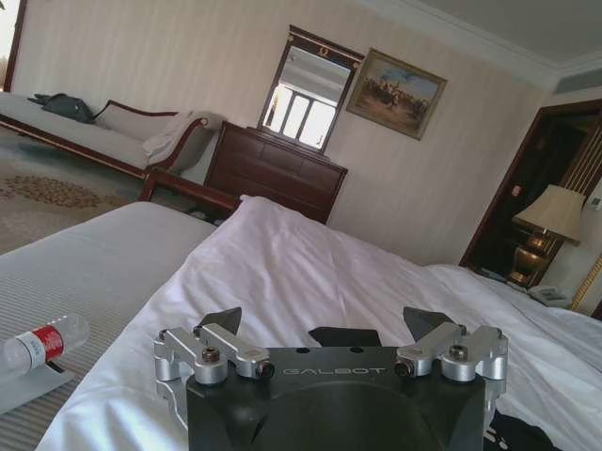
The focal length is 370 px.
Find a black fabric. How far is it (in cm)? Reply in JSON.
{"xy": [329, 337], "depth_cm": 73.6}
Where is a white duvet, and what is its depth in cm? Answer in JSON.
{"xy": [297, 276], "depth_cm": 103.4}
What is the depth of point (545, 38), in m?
3.091
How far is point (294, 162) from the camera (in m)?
3.225
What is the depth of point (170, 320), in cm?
60.5
